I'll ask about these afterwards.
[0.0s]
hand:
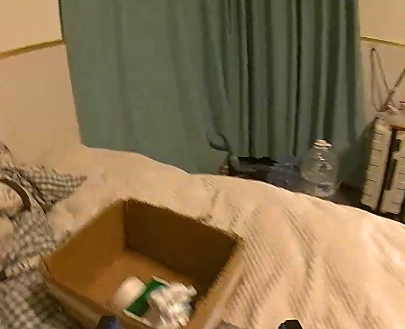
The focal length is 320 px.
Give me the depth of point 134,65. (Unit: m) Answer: 1.60
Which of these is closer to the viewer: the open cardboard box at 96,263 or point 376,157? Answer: open cardboard box at 96,263
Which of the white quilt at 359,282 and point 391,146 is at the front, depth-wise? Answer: white quilt at 359,282
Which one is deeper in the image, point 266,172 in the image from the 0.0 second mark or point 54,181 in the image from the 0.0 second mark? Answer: point 266,172 in the image from the 0.0 second mark
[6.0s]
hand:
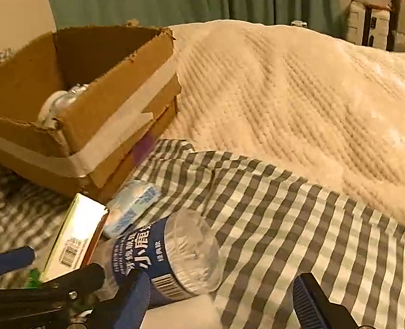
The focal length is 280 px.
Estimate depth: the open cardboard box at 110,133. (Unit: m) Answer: 0.30
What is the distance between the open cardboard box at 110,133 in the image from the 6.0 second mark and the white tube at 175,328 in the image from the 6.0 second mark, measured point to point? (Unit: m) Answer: 0.22
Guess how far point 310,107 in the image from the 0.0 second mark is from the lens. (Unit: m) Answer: 2.44
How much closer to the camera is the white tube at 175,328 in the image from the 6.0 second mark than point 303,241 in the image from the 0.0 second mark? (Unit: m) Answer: 0.49
